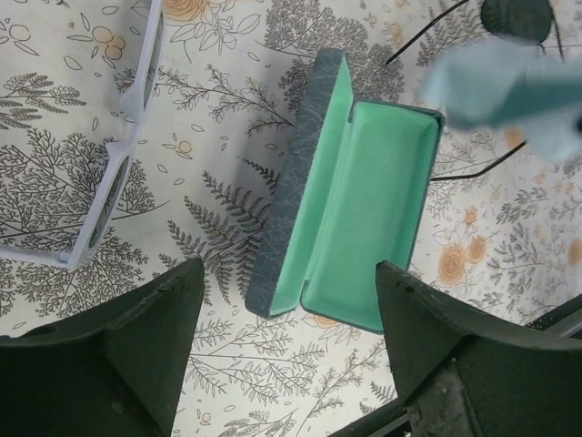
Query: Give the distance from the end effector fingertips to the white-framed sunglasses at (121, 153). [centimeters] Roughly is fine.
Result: 10 cm
